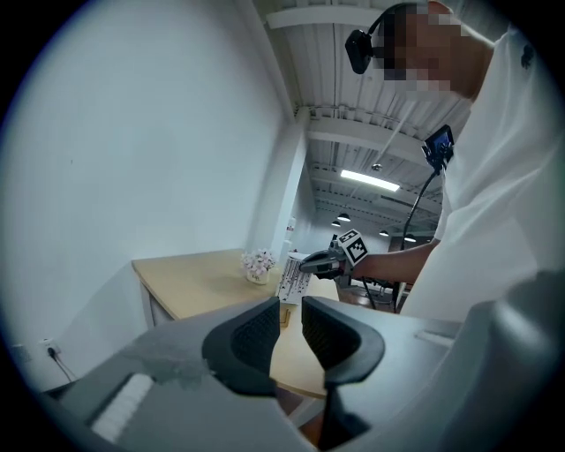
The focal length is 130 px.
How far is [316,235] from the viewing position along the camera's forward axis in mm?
4050

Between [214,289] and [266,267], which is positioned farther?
[266,267]

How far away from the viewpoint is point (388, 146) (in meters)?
1.423

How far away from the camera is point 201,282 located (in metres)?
0.517

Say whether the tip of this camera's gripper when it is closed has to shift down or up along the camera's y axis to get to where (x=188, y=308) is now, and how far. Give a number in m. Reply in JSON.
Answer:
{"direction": "down", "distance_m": 0.217}

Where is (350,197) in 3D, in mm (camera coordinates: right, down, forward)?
(2049, -928, 3823)

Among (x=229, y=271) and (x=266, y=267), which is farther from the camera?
(x=229, y=271)

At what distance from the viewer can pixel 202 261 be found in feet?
2.398

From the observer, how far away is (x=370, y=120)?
4.774 feet

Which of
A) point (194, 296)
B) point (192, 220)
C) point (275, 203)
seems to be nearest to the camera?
point (194, 296)

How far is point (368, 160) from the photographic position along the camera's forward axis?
2261 mm

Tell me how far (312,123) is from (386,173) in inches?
77.83

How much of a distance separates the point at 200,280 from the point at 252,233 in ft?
3.257

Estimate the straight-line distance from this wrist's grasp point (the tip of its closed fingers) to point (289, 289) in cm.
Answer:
28.1

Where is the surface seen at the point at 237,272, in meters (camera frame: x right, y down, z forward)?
(-0.288, 0.273, 0.756)

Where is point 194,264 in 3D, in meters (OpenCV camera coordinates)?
(-0.513, 0.213, 0.660)

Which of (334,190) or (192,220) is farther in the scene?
(334,190)

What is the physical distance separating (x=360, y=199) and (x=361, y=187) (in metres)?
0.730

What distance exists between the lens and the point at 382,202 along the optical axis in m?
3.384

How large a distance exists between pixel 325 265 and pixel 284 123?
1.862 m

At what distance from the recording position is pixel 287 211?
5.718 ft

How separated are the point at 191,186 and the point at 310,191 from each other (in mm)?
3570

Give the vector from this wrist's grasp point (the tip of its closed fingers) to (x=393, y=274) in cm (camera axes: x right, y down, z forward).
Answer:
(31.0, 8.4, 20.4)

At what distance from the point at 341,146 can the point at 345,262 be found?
2621 millimetres

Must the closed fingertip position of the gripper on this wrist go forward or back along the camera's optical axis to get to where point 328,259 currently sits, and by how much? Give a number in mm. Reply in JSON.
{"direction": "forward", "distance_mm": 252}

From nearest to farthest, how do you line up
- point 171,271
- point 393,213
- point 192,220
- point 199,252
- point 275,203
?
point 171,271
point 192,220
point 199,252
point 275,203
point 393,213

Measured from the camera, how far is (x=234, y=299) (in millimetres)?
486
